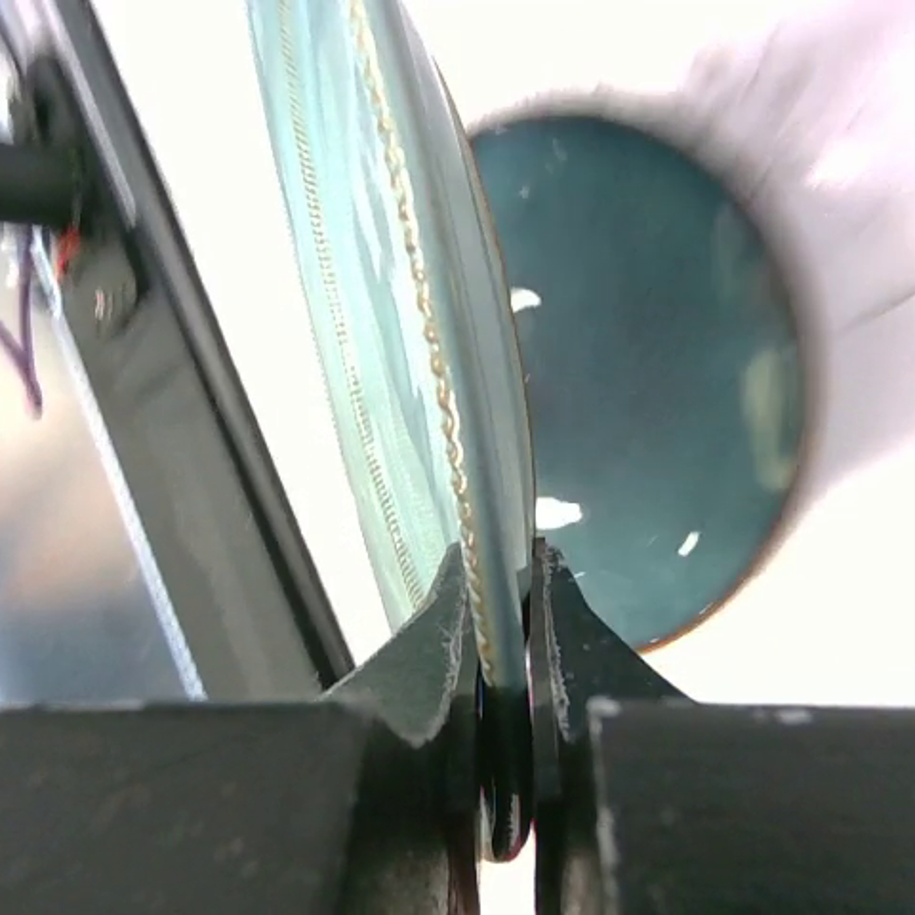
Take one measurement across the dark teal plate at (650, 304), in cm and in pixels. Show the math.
Real size ≈ 17.6 cm
Edges: (615, 124), (700, 616)
Apparent size = √((700 - 615)² + (616 - 124)²) = 499 px
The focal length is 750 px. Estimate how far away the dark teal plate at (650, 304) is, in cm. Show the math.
Distance from the camera = focal length × real size / apparent size = 750 × 17.6 / 499 = 26.5 cm
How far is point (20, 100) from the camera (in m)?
0.507
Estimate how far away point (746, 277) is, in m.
0.256
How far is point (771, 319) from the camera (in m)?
0.256
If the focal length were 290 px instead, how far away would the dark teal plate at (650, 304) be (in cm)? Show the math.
Distance from the camera = focal length × real size / apparent size = 290 × 17.6 / 499 = 10.2 cm
